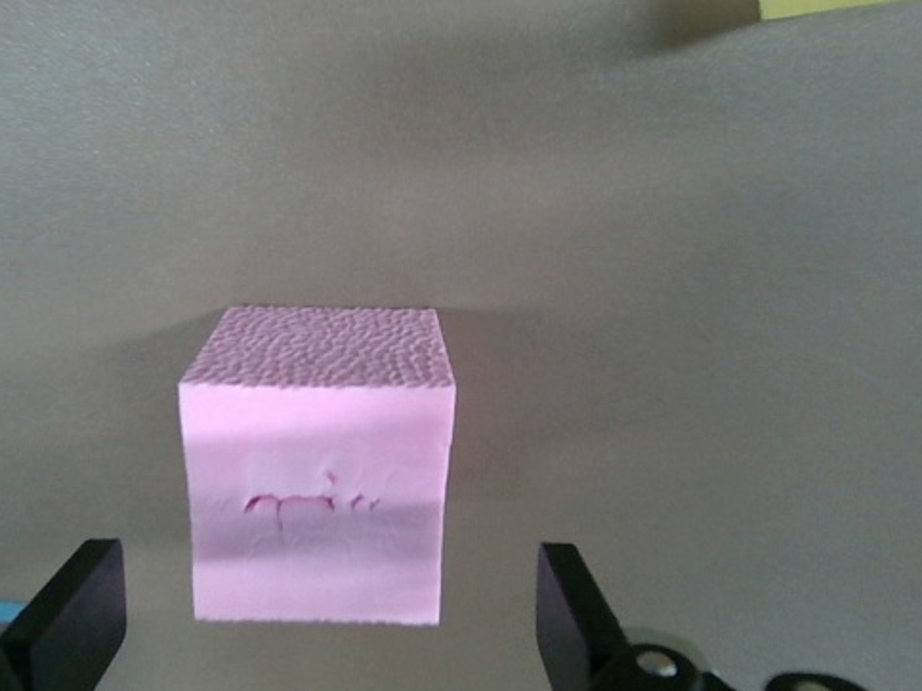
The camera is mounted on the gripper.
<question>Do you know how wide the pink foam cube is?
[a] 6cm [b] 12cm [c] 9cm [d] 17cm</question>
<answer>a</answer>
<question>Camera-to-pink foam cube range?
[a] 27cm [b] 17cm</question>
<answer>b</answer>
